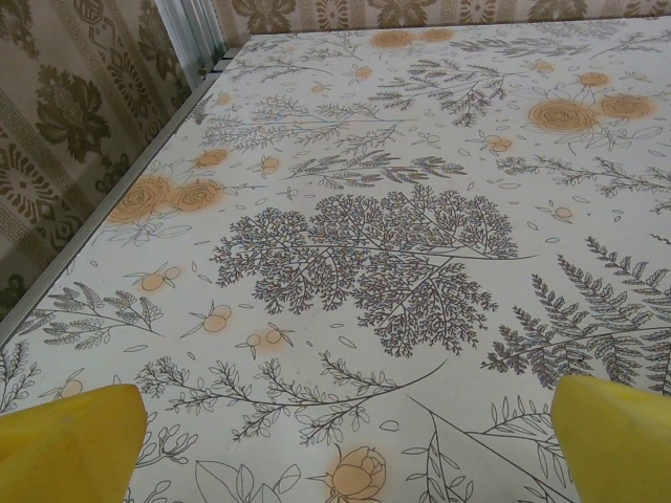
Input: So is point (118, 111) further from the camera than 70 cm, would you say?
Output: no
Input: So is point (374, 225) further from the camera than 10 cm, would you say?
Output: yes
Input: So is point (0, 245) further from the camera than 56 cm, would you say?
Output: no
Input: So is point (231, 255) further from the camera than 9 cm, would you say?
Output: yes
Input: So is point (344, 464) further from the camera than 6.7 cm, would you say?
Output: yes
Input: So is point (528, 168) further from the camera than 40 cm, would you say?
Output: no
Input: Say whether point (435, 113) is located less than 20 cm from the camera that shot this.
Output: no
